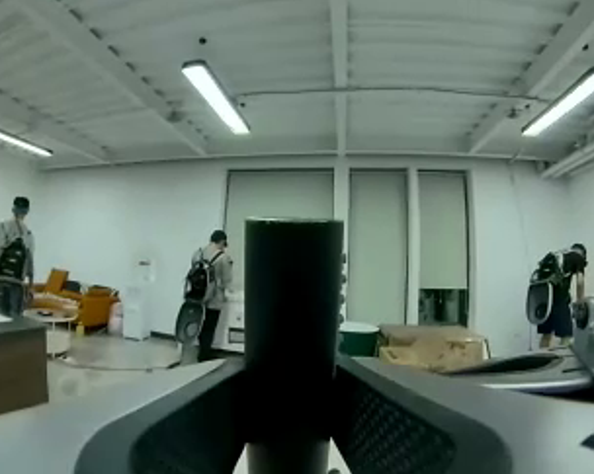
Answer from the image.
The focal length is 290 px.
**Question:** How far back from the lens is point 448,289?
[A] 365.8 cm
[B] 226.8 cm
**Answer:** [A] 365.8 cm

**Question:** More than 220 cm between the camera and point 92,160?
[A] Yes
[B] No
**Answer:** [A] Yes

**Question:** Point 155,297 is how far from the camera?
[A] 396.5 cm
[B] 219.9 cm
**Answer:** [A] 396.5 cm

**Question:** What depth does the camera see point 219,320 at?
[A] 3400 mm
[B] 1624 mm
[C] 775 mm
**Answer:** [A] 3400 mm

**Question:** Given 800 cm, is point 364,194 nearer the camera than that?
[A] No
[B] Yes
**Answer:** [B] Yes

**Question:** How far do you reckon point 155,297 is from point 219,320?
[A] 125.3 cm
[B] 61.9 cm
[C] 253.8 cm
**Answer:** [A] 125.3 cm

